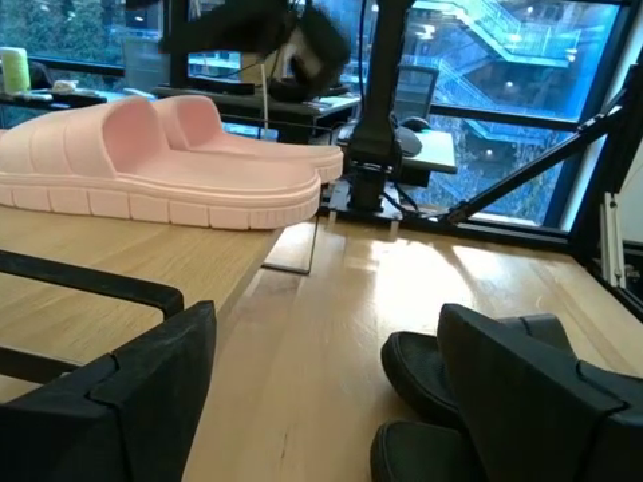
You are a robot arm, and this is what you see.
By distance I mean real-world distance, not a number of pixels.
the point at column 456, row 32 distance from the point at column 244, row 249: 328.1 cm
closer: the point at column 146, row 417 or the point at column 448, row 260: the point at column 146, row 417
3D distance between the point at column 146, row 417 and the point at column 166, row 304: 6.6 cm
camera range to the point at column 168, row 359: 7.1 cm
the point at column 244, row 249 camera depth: 24.7 cm
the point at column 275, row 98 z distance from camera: 108.4 cm
